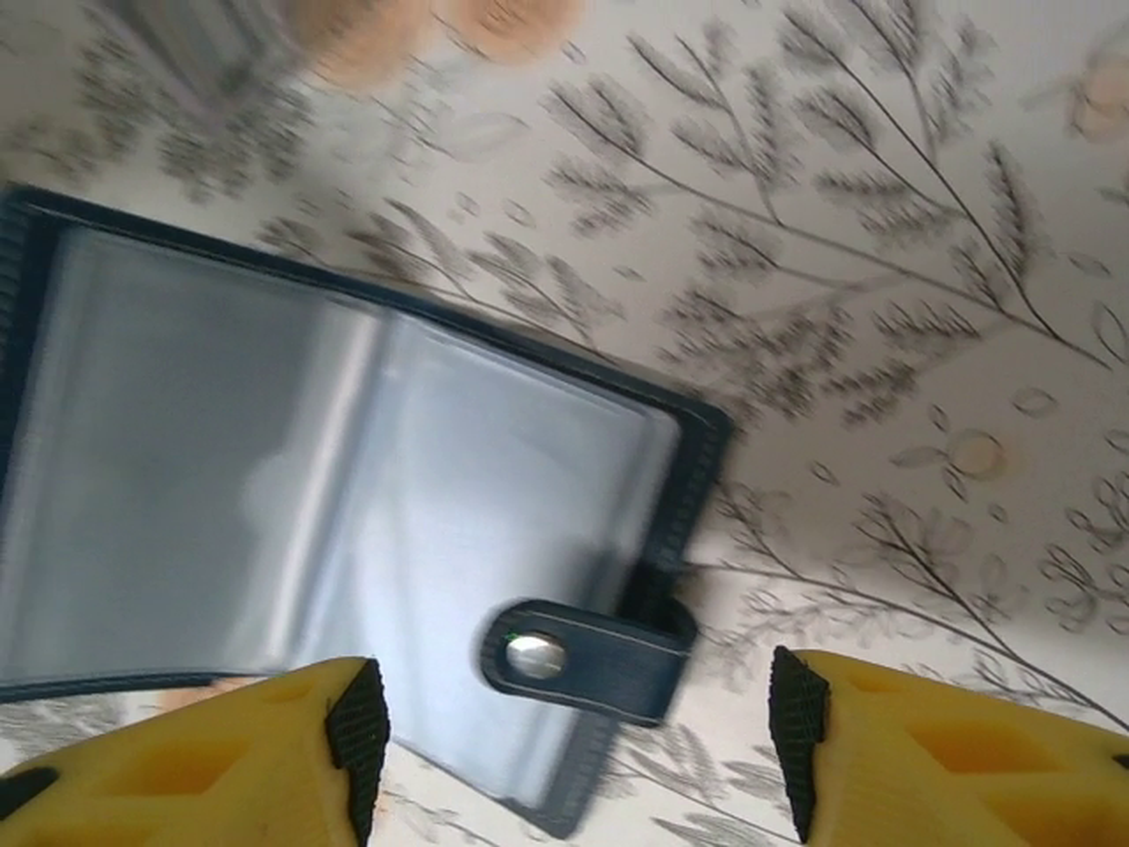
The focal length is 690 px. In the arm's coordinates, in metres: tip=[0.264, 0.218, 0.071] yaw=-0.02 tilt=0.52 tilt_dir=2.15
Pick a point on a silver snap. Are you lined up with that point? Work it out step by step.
Silver snap: pixel (535, 657)
Where the gripper would land: (656, 586)
Error right in the picture ≈ -0.020 m
Error up in the picture ≈ -0.009 m
Picture right, in the arm's axes = (cos(yaw), sin(yaw)) = (cos(-0.02), sin(-0.02)) = (1.000, -0.020)
Picture up, in the arm's axes = (-sin(yaw), cos(yaw)) = (0.020, 1.000)
Move = error right × picture right + error up × picture up = -0.020 × (1.000, -0.020) + (-0.009) × (0.020, 1.000) = (-0.020, -0.009) m
New position = tip + move = (0.264, 0.218) + (-0.020, -0.009) = (0.244, 0.209) m
Length of the move = √((-0.020)² + (-0.009)²) = 0.022 m
Lined up (within 0.02 m)? 0.022 ≥ 0.02, so no
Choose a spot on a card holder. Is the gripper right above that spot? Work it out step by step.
Card holder: pixel (353, 459)
Where the gripper would land: (656, 586)
Error right in the picture ≈ -0.078 m
Error up in the picture ≈ 0.026 m
Picture right, in the arm's axes = (cos(yaw), sin(yaw)) = (cos(-0.02), sin(-0.02)) = (1.000, -0.020)
Picture up, in the arm's axes = (-sin(yaw), cos(yaw)) = (0.020, 1.000)
Move = error right × picture right + error up × picture up = -0.078 × (1.000, -0.020) + 0.026 × (0.020, 1.000) = (-0.077, 0.028) m
New position = tip + move = (0.264, 0.218) + (-0.077, 0.028) = (0.187, 0.246) m
Length of the move = √((-0.077)² + 0.028²) = 0.082 m
Lined up (within 0.02 m)? 0.082 ≥ 0.02, so no
